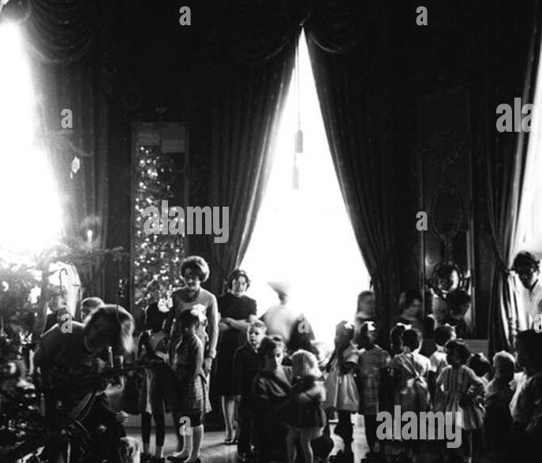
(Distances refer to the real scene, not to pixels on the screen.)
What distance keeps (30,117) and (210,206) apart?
194 cm

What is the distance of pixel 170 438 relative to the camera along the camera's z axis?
22.2ft

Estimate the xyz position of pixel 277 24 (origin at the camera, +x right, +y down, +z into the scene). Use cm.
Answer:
(5, -195, 774)

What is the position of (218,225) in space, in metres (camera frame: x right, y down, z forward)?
(-0.53, -0.06, 7.98)

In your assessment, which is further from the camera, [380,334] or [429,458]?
[380,334]

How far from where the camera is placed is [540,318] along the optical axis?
535cm

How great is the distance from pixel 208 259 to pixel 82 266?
446cm

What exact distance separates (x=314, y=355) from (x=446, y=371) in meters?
0.89

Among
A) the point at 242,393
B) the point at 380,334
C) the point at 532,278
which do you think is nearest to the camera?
the point at 532,278

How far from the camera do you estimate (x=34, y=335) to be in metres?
3.69

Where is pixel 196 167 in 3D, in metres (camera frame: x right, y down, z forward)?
(-0.76, -0.64, 8.08)

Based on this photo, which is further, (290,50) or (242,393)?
(290,50)

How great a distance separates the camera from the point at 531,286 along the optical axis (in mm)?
4914

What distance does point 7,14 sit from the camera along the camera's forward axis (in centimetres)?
707

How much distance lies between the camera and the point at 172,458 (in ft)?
18.7

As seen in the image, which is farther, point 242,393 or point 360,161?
point 360,161

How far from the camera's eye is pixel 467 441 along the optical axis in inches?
218

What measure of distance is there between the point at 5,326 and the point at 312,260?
4936mm

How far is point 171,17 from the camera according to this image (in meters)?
8.04

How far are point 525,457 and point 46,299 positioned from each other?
2.62 meters

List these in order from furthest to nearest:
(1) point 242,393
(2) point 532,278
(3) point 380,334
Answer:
1. (3) point 380,334
2. (1) point 242,393
3. (2) point 532,278

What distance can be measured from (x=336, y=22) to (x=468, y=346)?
3.11m

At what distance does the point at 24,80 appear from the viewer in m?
7.55
